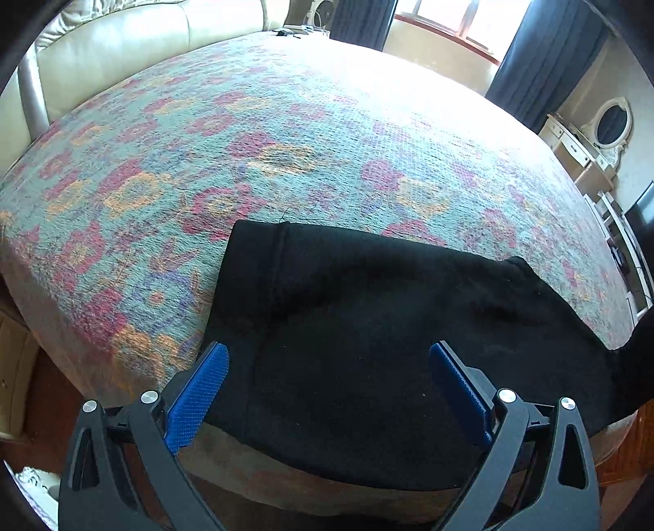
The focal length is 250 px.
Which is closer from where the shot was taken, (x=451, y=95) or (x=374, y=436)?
(x=374, y=436)

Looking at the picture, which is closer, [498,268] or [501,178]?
[498,268]

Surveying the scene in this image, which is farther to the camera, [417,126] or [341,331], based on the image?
[417,126]

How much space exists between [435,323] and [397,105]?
532 mm

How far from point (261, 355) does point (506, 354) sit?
8.48 inches

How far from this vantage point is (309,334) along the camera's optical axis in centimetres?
16.6

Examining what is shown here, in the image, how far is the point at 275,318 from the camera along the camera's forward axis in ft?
0.547

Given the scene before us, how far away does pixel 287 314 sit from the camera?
0.556 feet

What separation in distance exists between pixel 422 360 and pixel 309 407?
0.288ft

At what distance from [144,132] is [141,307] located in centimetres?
31.1

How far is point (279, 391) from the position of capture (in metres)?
0.144

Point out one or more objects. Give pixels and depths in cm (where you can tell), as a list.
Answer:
- white dressing table (589, 143)
- black pants (367, 310): 17.9 cm
- floral cover (286, 143): 29.8 cm

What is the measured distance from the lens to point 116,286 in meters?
0.157

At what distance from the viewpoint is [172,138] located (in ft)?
0.889

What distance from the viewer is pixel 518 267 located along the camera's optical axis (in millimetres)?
234

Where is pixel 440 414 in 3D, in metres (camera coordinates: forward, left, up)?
(0.150, -0.082, -0.104)

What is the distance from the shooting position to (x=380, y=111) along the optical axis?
427 mm

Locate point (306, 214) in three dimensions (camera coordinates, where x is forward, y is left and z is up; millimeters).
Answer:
(235, 21, 56)
